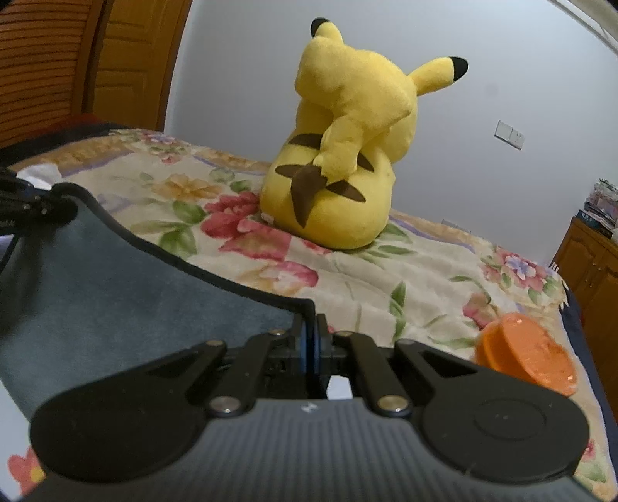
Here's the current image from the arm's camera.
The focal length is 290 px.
Seen from the camera, the surface at x=343, y=259 lies at a depth of 0.447 metres.
The distance from the camera to the surface at x=474, y=135 is 1.149 metres.
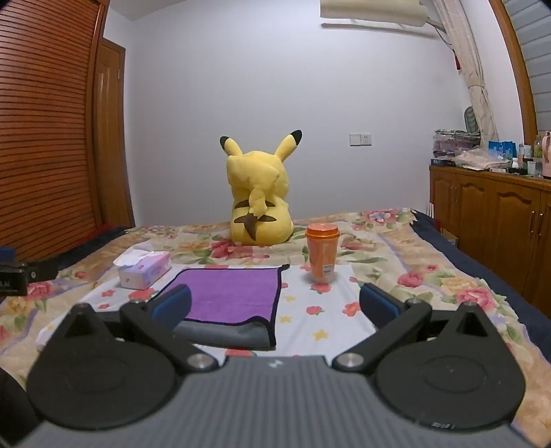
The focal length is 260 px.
Seen from the camera, the surface at x=140, y=279 lies at a depth of 0.576 metres.
The distance from the camera to the surface at x=272, y=117 is 1.784 metres.
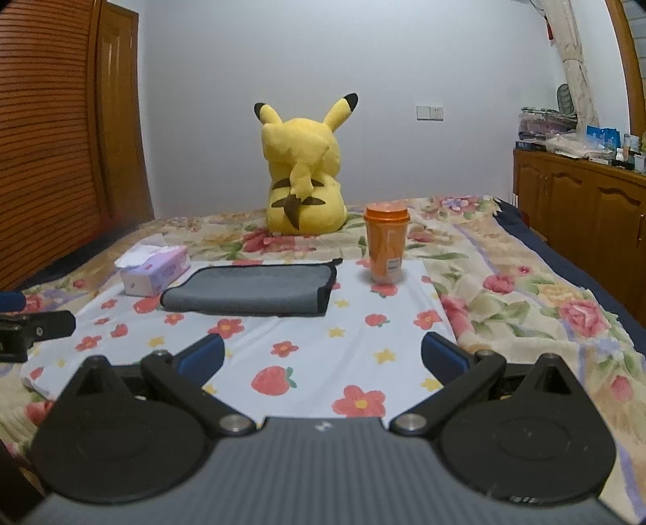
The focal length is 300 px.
Seen from the camera, the surface at x=360, y=316 lies at a depth of 0.441 metres.
The distance from the camera to the surface at x=465, y=55 is 1.367 metres.
